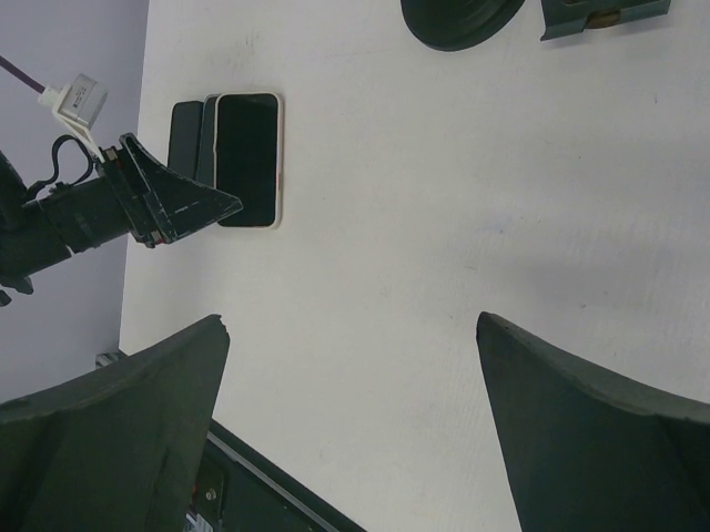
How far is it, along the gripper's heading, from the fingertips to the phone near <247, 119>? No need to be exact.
37cm
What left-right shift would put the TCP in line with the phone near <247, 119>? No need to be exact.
left by 12cm
